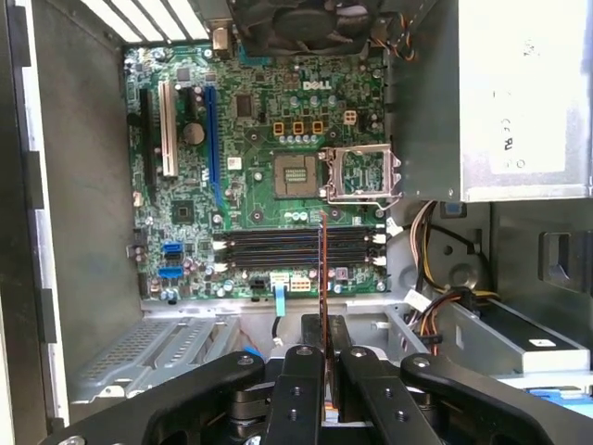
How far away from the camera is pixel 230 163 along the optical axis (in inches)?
13.75

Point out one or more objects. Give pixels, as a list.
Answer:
- ram (322,278)

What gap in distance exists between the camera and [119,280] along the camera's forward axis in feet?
1.064

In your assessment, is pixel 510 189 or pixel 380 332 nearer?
pixel 510 189

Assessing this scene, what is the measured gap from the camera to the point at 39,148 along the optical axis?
19.9 centimetres

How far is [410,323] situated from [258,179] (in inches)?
7.92

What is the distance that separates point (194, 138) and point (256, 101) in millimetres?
68

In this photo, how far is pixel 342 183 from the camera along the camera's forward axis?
35.0cm

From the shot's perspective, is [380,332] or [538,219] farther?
[380,332]

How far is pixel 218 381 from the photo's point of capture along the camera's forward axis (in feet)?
0.323

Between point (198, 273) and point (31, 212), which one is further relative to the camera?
point (198, 273)

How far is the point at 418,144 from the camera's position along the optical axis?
0.280 metres

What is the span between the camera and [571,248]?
215mm

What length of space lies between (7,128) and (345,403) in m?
0.215

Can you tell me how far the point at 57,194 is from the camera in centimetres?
24.8

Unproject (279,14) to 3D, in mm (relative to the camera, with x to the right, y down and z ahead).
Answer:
(-11, -134, 229)

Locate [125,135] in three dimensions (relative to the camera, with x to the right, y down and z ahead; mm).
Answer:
(-163, -86, 345)

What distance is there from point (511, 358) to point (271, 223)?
22.1 centimetres
